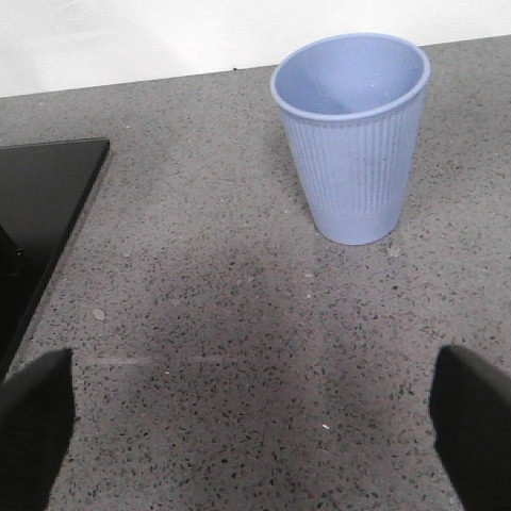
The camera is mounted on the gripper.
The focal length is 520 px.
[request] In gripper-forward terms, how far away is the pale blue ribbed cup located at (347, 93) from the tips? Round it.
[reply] Roughly 21 cm ahead of the tips.
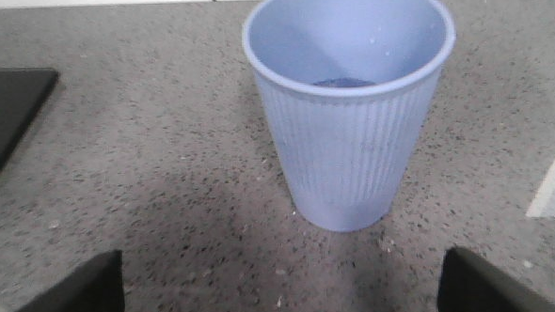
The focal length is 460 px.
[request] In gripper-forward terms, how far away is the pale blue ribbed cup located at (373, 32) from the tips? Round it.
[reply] Roughly 11 cm ahead of the tips.
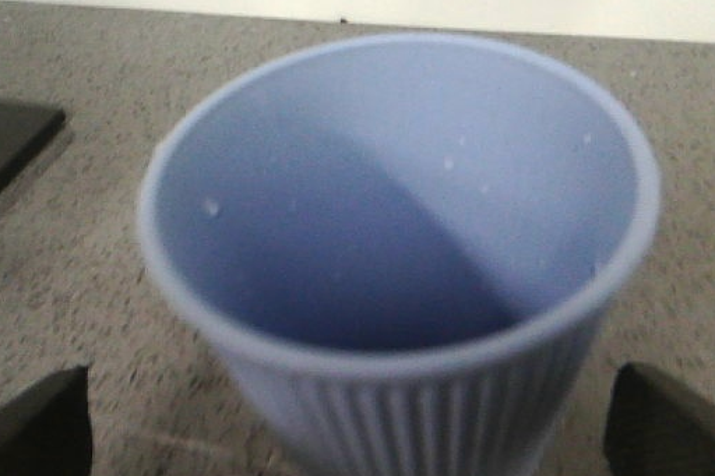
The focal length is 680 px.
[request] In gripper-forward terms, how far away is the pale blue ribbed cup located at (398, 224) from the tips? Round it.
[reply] Roughly 6 cm ahead of the tips.
